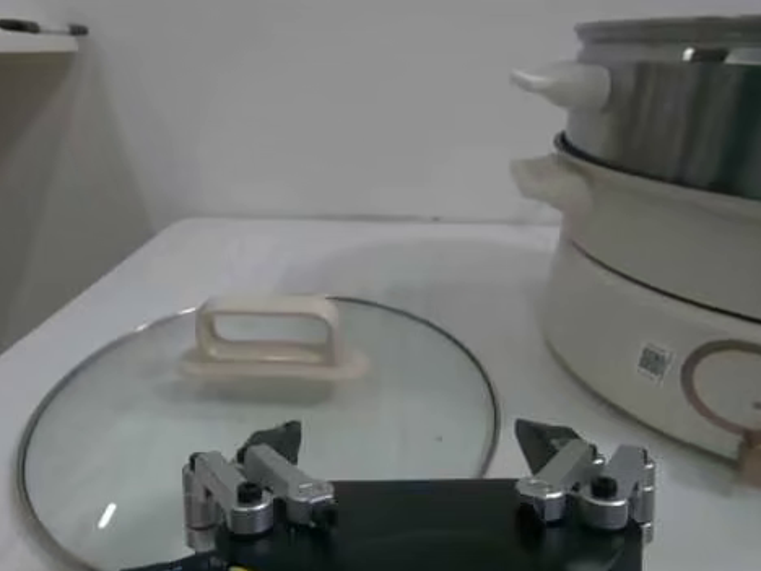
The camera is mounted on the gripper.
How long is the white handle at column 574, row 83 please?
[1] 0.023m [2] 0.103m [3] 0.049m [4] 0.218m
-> 3
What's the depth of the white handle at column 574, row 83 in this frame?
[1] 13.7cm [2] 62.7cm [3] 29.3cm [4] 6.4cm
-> 3
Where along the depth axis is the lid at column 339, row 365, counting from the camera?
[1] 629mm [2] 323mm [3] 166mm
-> 2
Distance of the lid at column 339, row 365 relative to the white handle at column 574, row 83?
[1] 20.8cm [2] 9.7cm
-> 1
